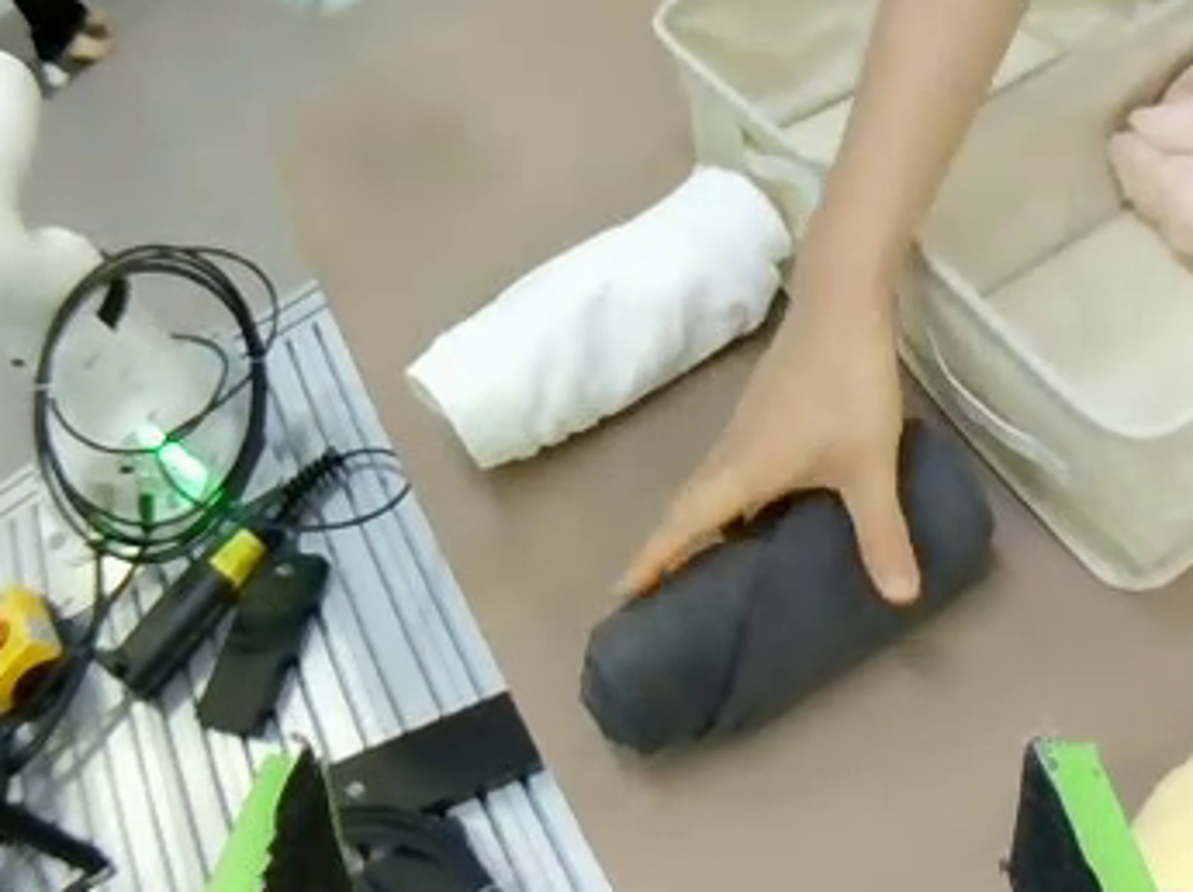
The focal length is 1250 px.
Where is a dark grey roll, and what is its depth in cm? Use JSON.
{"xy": [776, 610], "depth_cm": 56.5}
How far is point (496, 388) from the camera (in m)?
0.69
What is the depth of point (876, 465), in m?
0.53
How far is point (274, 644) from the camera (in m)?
0.89
